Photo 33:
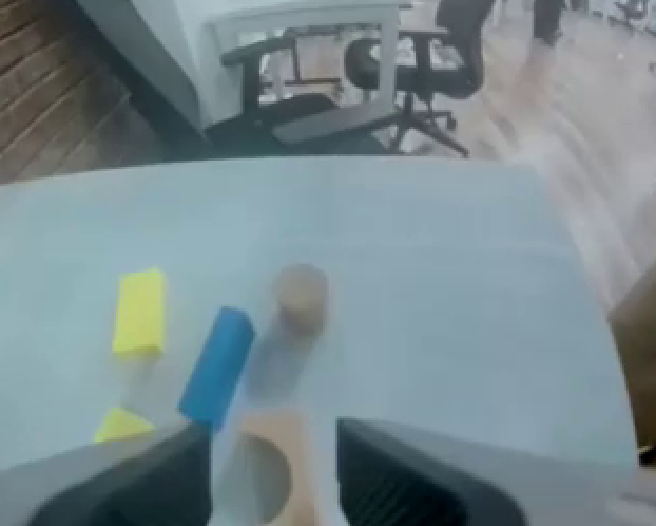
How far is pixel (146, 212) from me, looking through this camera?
25.7 centimeters.
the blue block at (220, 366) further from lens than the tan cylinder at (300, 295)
No.
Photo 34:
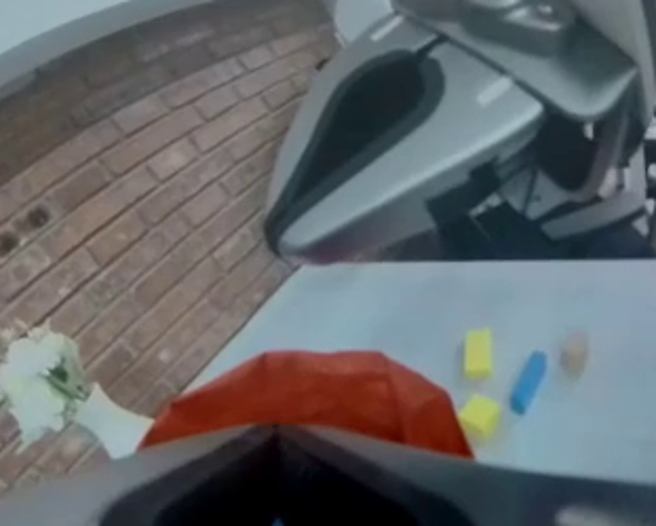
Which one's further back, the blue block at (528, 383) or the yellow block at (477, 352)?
The yellow block.
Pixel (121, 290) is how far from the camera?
51.5 centimeters.
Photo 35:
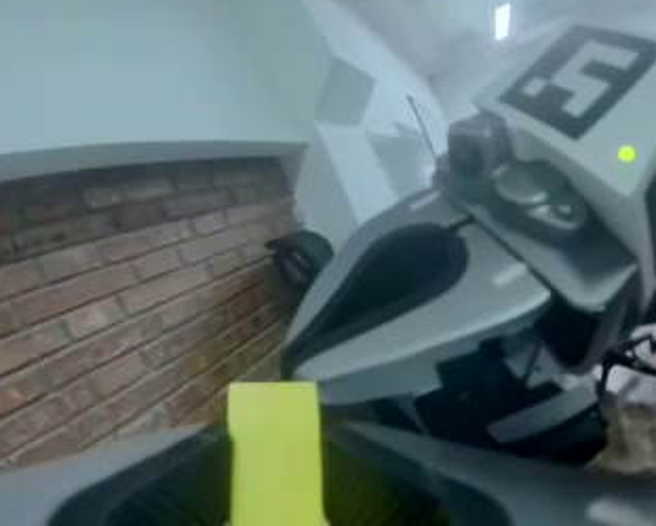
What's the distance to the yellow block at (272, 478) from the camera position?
9.2 centimeters.
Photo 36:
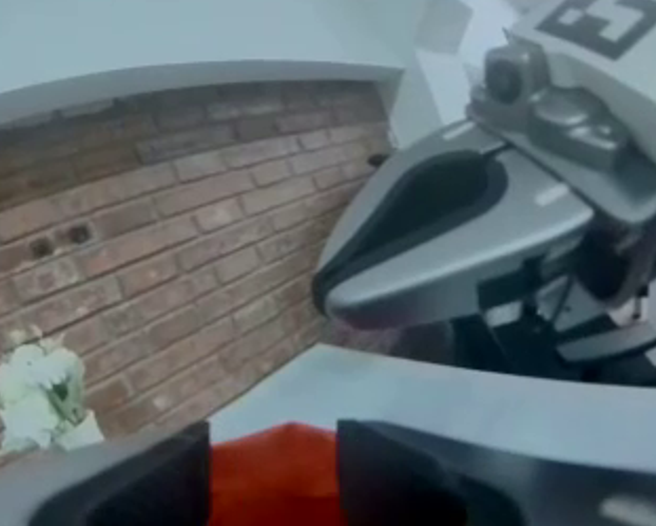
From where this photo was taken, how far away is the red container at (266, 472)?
18.4 centimeters.
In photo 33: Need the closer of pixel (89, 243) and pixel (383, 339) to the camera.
Pixel (383, 339).
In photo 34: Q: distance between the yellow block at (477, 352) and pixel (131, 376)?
58.5 centimeters.
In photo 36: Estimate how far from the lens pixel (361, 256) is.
13.1 centimeters.
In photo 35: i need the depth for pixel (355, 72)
106.1 centimeters.
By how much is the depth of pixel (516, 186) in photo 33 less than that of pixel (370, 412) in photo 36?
23.4 centimeters.
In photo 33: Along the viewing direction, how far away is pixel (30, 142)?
45.6 centimeters.
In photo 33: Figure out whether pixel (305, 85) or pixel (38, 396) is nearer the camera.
Pixel (38, 396).
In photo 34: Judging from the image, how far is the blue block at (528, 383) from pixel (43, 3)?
83.0 centimeters.
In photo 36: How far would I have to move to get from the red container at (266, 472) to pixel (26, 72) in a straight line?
60.1 centimeters.
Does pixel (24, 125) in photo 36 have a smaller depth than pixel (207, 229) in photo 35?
Yes.
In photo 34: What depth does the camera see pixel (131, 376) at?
51.9 centimeters.
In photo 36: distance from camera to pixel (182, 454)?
6.7 centimeters.
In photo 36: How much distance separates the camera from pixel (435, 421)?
44.1 centimeters.
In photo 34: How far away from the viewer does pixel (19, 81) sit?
36.6 centimeters.
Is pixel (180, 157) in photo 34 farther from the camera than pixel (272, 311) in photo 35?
No.
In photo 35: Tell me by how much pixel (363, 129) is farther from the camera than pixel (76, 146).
93.4 centimeters.
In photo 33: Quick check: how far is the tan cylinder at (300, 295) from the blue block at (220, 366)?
5.5 centimeters.
